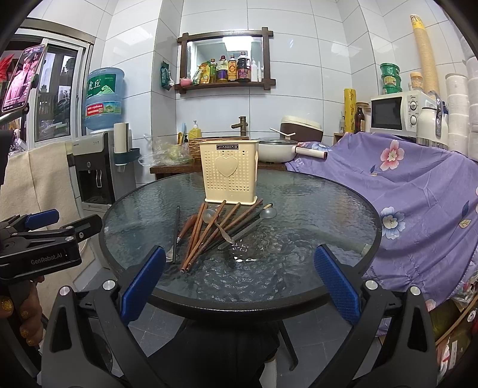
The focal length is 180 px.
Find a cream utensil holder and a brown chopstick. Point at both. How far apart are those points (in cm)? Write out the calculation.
Cream utensil holder: at (229, 162), depth ≈ 42.8 cm
Brown chopstick: at (220, 209), depth ≈ 40.4 cm
Difference in the image plane ≈ 11.0 cm
Depth difference = 42.8 - 40.4 = 2.4 cm
Straight-line distance = sqrt(difference in the image plane^2 + depth difference^2) = sqrt(11.0^2 + 2.4^2) = 11.3 cm
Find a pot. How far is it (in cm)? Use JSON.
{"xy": [274, 150], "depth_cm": 95.4}
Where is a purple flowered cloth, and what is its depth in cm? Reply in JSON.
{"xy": [390, 166], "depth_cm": 61.7}
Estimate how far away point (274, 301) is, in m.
0.18
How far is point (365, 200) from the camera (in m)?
0.46
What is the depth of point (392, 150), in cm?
62.8
